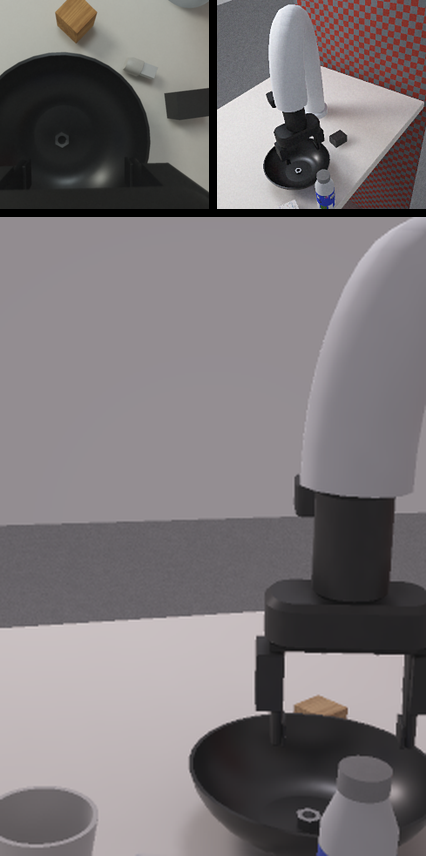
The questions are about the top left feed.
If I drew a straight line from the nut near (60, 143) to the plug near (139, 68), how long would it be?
I'd say 5.1 inches.
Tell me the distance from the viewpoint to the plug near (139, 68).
Maybe 8.5 inches.
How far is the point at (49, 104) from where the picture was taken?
The depth is 8.2 inches.
